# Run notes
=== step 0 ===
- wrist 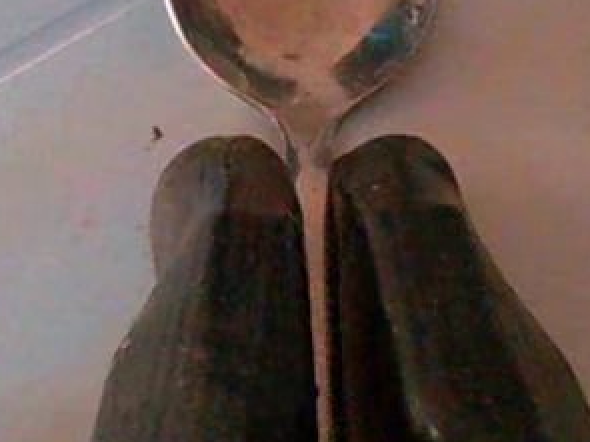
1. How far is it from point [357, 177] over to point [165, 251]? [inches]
approx. 0.9in
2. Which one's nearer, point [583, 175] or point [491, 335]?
point [491, 335]
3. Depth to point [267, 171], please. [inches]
approx. 3.5in
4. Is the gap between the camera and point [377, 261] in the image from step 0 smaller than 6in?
yes
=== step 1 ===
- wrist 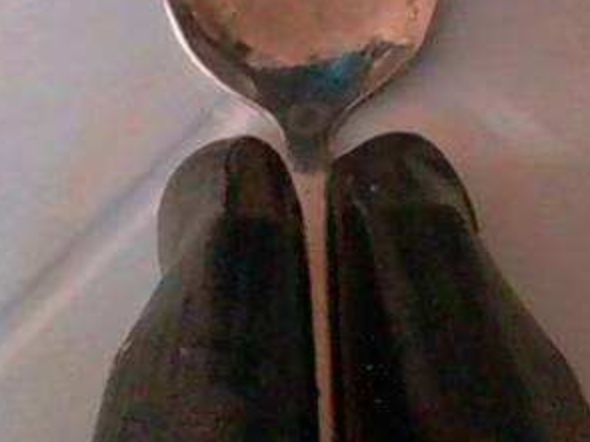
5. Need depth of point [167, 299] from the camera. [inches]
approx. 2.8in
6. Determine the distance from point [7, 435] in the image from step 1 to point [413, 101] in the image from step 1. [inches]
approx. 2.6in
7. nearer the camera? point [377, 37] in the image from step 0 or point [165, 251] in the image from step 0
point [165, 251] in the image from step 0
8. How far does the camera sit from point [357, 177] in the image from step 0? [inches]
approx. 3.4in
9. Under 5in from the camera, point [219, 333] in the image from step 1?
yes
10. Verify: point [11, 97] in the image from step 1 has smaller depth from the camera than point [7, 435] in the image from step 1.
no
